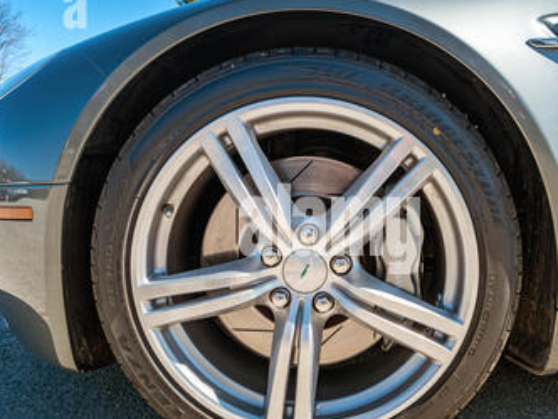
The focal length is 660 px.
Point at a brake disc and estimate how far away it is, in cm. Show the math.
Position in the image: (237, 228)
Opposite edges: (279, 160), (321, 364)
Apparent size = √((321 − 279)² + (364 − 160)²) = 208 px
Physical size ≈ 36.6 cm
Depth = focal length × physical size ÷ apparent size = 660 × 36.6 ÷ 208 = 116.1 cm
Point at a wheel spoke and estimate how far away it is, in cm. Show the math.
Position in the image: (209, 307)
Opposite edges: (147, 320), (278, 285)
Apparent size = √((278 − 147)² + (320 − 285)²) = 136 px
Physical size ≈ 21.1 cm
Depth = focal length × physical size ÷ apparent size = 660 × 21.1 ÷ 136 = 102.4 cm
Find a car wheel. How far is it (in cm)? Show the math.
Position in the image: (298, 273)
Opposite edges: (100, 212), (513, 307)
Apparent size = √((513 − 100)² + (307 − 212)²) = 424 px
Physical size ≈ 65.5 cm
Depth = focal length × physical size ÷ apparent size = 660 × 65.5 ÷ 424 = 102.0 cm
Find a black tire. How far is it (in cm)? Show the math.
Position in the image: (375, 98)
Opposite edges: (106, 185), (516, 300)
Apparent size = √((516 − 106)² + (300 − 185)²) = 426 px
Physical size ≈ 65.0 cm
Depth = focal length × physical size ÷ apparent size = 660 × 65.0 ÷ 426 = 100.7 cm
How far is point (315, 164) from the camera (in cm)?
116.3
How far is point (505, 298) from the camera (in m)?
1.01
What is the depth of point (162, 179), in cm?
101.8
